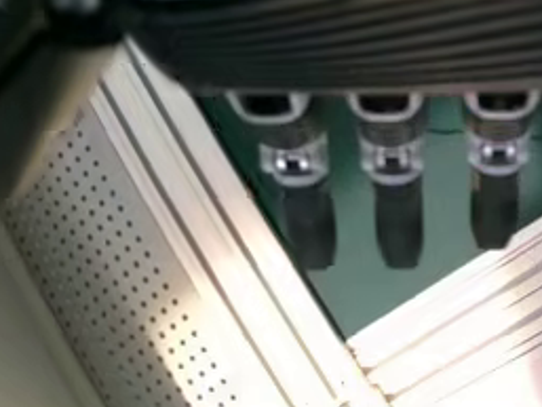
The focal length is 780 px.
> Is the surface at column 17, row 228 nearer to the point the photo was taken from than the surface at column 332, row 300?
No
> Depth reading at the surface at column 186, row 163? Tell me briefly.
Somewhere near 0.852 metres.
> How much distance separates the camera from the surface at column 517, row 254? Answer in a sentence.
The depth is 0.725 metres.
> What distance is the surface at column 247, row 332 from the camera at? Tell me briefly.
Somewhere near 0.850 metres.
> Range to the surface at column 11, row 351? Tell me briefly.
Looks like 0.938 metres.
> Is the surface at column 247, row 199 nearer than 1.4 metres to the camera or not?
Yes
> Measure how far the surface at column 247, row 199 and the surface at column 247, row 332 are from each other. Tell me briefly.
Around 0.146 metres, point to point.
